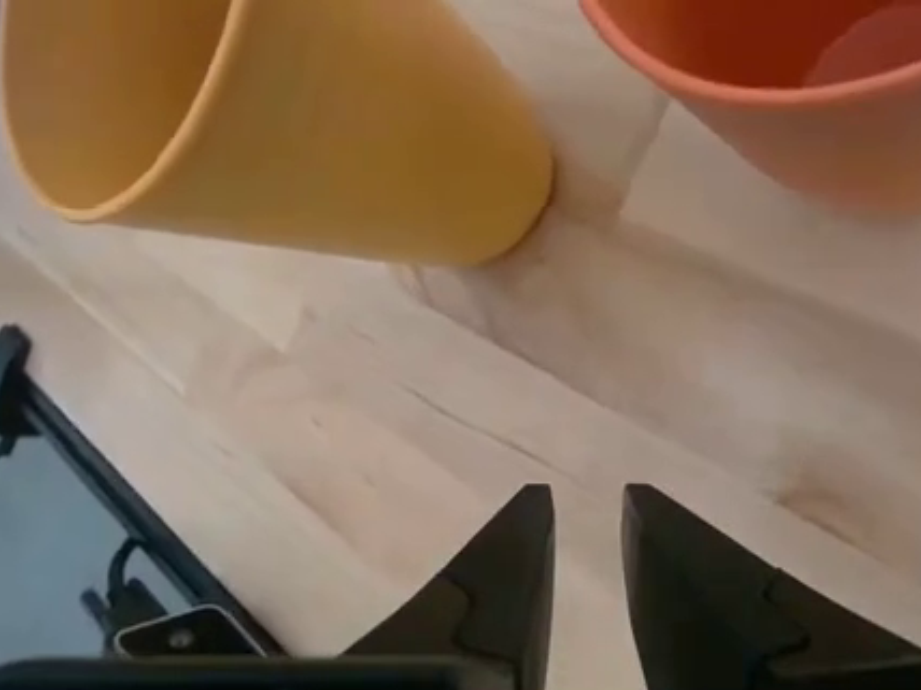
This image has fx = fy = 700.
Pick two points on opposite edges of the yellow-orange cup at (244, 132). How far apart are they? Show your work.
True span: about 13.1 cm
Edge pixels: (9, 132), (541, 132)
Apparent span = 541 - 9 = 532 px
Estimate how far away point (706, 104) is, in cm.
9.1
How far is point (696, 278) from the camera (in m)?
0.194
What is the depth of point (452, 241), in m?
0.197
